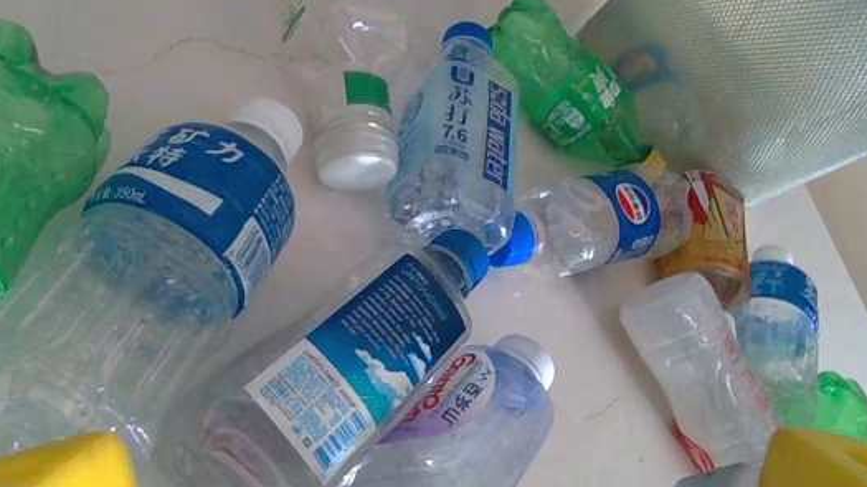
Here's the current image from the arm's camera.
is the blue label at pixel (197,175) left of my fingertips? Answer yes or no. yes
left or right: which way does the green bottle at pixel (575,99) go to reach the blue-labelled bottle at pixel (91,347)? left
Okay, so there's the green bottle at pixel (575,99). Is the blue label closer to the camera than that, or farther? closer
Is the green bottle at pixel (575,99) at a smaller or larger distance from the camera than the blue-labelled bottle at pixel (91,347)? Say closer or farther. farther
